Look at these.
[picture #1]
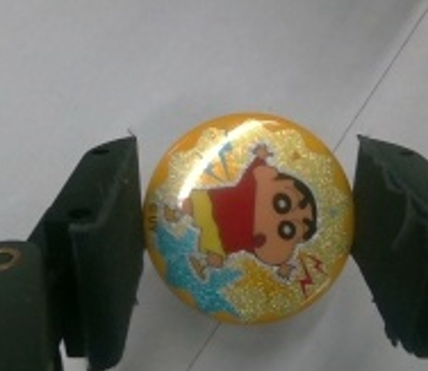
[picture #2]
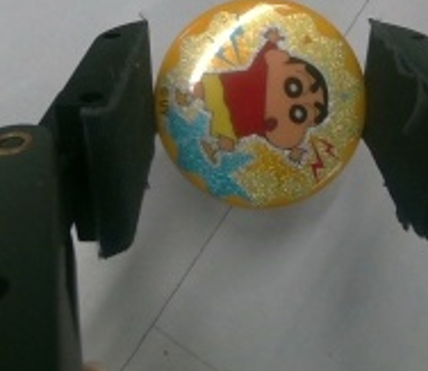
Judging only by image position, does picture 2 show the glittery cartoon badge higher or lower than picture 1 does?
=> higher
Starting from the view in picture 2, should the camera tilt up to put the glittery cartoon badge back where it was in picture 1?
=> yes
